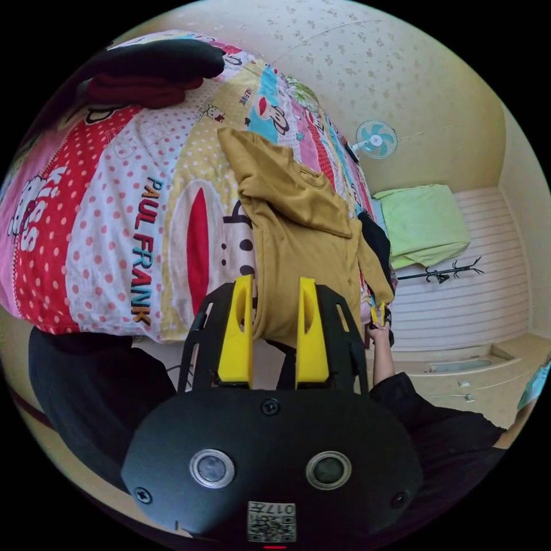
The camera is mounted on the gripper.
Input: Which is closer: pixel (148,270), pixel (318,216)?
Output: pixel (148,270)
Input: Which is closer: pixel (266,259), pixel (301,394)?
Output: pixel (301,394)
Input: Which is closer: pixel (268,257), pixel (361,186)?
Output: pixel (268,257)
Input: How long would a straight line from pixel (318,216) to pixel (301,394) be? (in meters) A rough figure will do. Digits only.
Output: 0.39
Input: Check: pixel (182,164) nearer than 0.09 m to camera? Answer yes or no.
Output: no
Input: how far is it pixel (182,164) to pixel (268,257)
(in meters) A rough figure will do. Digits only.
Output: 0.18
